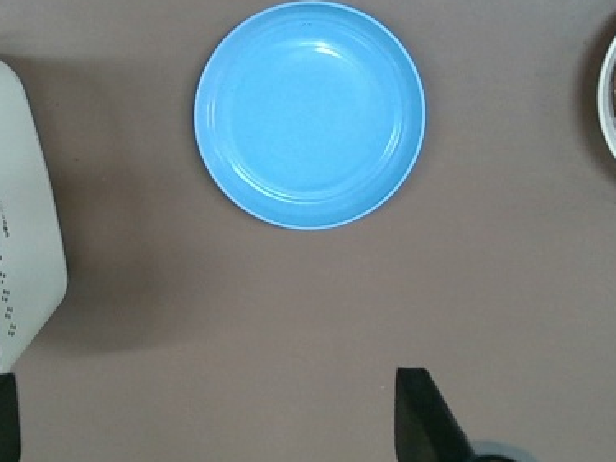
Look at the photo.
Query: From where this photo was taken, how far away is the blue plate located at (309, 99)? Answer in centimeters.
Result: Somewhere near 56.4 cm.
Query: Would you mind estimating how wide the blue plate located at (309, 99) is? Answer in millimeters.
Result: Just about 200 mm.
